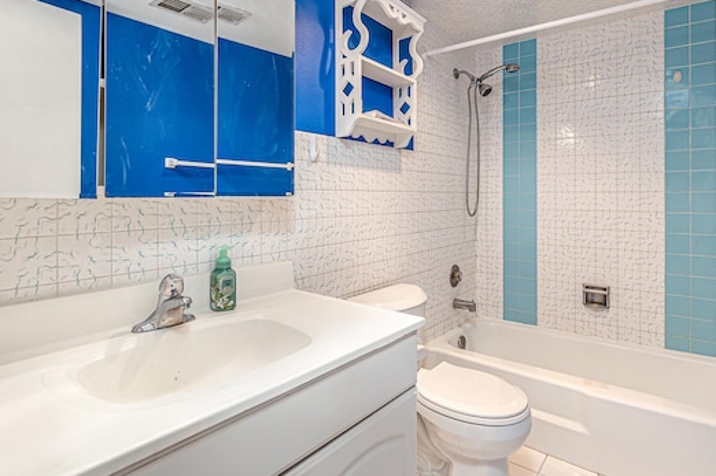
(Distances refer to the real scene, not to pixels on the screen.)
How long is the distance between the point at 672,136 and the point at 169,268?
252 cm

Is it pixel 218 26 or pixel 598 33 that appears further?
pixel 598 33

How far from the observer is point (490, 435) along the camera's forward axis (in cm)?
142

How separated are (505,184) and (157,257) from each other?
222 cm

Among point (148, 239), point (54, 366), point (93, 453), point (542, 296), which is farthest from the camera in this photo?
point (542, 296)

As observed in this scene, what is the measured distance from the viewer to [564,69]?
2.39 m

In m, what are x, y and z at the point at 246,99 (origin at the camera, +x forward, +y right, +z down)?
(1.26, -0.35, -0.44)

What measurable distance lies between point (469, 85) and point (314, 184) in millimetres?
1557

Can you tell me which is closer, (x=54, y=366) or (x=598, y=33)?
(x=54, y=366)

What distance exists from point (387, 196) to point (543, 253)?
1.26 m

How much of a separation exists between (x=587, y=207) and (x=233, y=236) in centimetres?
210

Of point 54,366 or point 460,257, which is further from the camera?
point 460,257

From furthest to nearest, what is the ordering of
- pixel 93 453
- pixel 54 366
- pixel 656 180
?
pixel 656 180 → pixel 54 366 → pixel 93 453

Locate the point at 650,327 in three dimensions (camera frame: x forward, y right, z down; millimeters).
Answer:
(2207, 1670, 505)

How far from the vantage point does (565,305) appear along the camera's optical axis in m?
2.48

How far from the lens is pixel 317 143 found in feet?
5.15

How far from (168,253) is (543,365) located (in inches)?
89.8

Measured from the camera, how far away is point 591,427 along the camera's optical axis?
1.76 meters

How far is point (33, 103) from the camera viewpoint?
0.85 metres

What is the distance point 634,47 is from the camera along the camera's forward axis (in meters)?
2.16

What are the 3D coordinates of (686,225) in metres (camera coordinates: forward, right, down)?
(2.08, 1.80, -0.07)

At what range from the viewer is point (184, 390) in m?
1.03

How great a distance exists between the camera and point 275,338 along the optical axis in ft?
3.71
